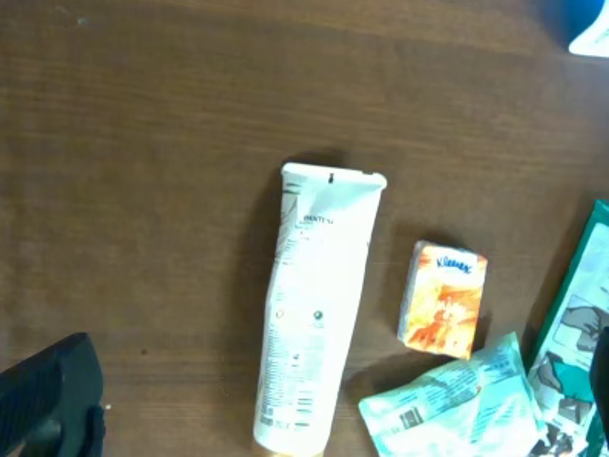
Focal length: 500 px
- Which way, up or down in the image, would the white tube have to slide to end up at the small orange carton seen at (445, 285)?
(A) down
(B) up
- (A) down
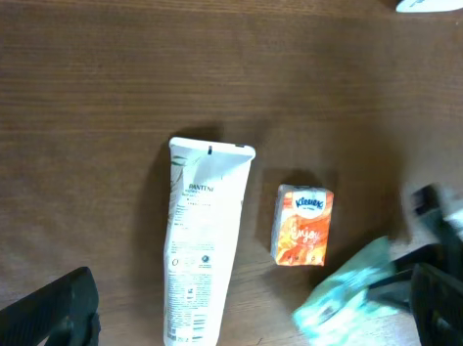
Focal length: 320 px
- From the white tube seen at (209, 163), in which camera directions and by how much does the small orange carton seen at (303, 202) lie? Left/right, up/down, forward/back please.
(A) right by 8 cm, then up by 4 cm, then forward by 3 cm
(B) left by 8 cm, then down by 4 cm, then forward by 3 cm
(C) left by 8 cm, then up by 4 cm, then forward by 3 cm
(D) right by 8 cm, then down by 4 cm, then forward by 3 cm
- (D) right by 8 cm, then down by 4 cm, then forward by 3 cm
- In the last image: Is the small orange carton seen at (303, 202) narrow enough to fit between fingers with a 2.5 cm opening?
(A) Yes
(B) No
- (B) No
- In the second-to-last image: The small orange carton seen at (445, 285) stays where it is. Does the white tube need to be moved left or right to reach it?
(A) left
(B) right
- (B) right
